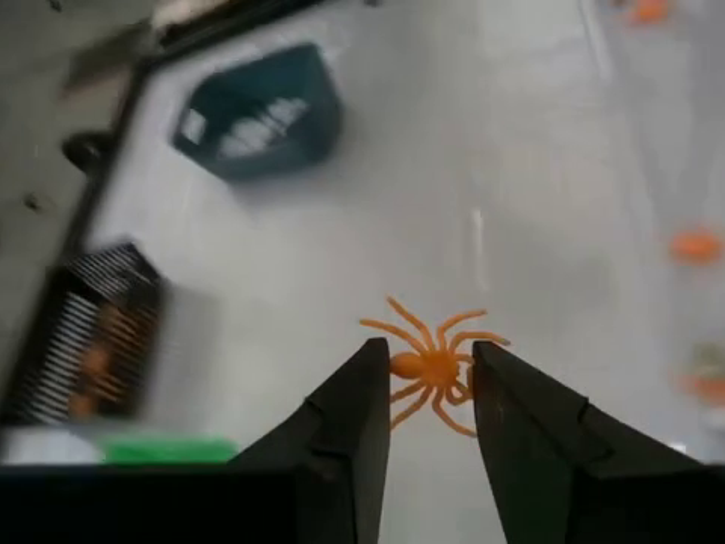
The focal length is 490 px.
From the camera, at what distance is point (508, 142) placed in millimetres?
363

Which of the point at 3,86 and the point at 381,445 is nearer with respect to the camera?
the point at 381,445

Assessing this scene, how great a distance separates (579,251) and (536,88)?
153 mm

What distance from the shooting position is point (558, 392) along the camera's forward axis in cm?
7.8

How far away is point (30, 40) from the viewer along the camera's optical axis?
11.983ft

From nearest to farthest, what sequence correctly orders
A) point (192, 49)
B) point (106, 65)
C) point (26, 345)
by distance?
point (26, 345) → point (192, 49) → point (106, 65)

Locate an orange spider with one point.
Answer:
(432, 364)

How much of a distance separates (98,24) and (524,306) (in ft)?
12.53

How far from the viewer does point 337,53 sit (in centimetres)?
51.4

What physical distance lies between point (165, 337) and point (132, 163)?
0.865 ft

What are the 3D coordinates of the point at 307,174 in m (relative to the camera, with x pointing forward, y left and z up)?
(0.442, 0.049, 0.087)

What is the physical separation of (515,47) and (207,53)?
40.7cm

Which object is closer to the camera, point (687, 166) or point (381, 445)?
point (381, 445)

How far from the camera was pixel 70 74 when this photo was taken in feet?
10.05

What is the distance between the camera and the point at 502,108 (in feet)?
1.25

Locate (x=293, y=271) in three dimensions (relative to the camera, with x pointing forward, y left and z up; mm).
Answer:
(393, 54, 1)

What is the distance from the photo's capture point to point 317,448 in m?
0.06

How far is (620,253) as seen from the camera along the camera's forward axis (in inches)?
11.27
